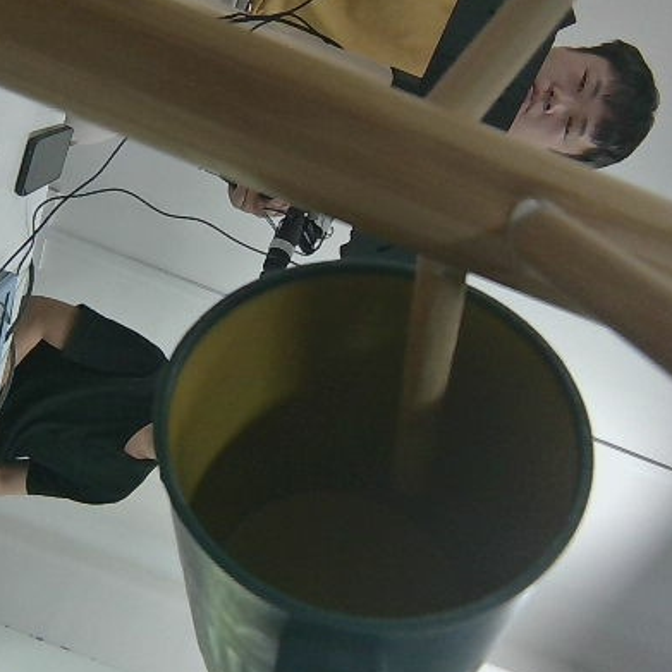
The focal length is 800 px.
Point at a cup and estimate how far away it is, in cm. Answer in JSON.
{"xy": [385, 626], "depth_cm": 11.3}
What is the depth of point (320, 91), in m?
0.130
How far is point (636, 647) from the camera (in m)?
2.960
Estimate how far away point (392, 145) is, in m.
0.130
